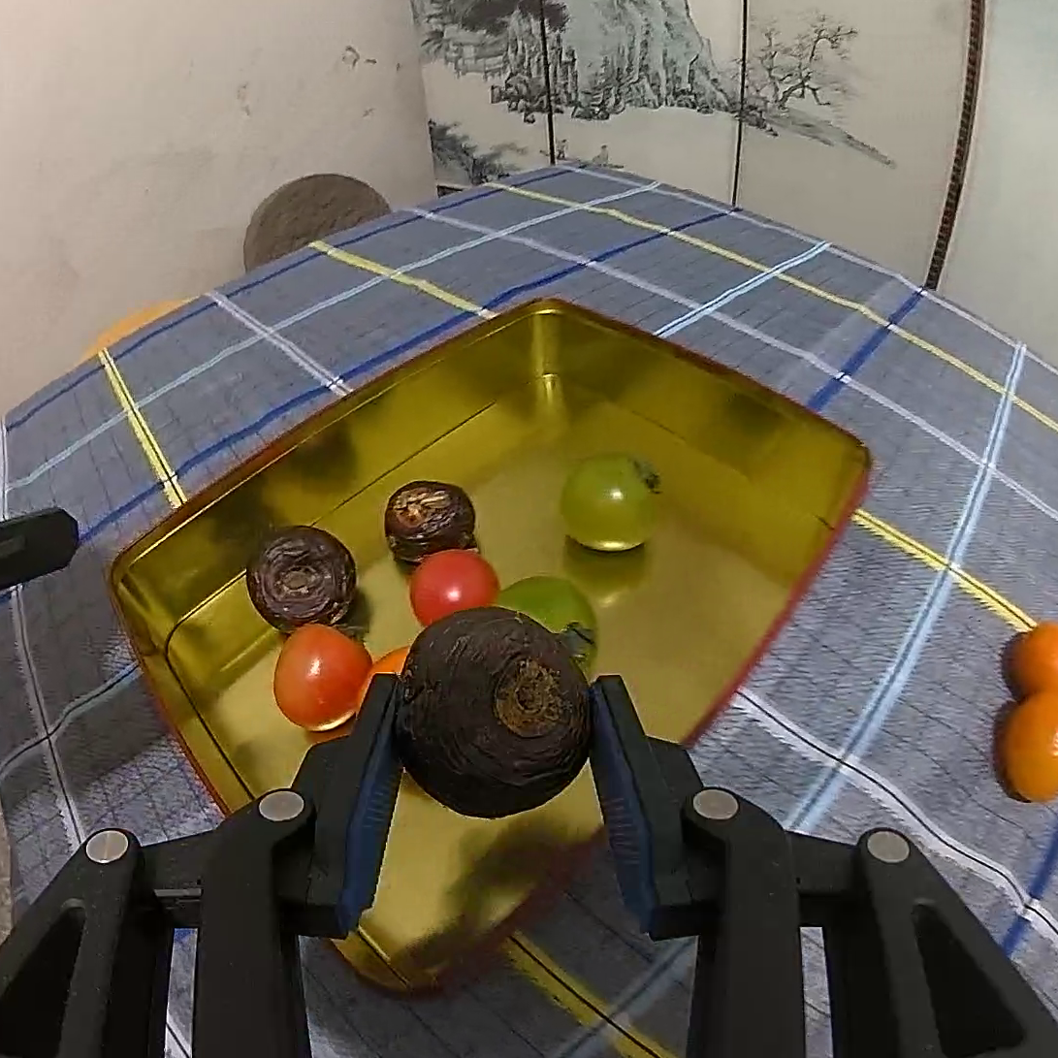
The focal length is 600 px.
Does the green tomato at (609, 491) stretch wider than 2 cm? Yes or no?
Yes.
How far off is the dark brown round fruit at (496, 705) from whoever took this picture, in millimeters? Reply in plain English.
The dark brown round fruit at (496, 705) sits 99 mm from the camera.
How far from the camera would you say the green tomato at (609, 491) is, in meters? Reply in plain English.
The green tomato at (609, 491) appears at a camera distance of 0.209 m.
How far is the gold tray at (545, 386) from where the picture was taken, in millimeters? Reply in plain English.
The gold tray at (545, 386) sits 298 mm from the camera.
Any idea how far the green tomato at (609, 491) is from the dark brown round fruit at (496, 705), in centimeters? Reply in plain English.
In the real scene, the green tomato at (609, 491) and the dark brown round fruit at (496, 705) are separated by 12.6 cm, point to point.
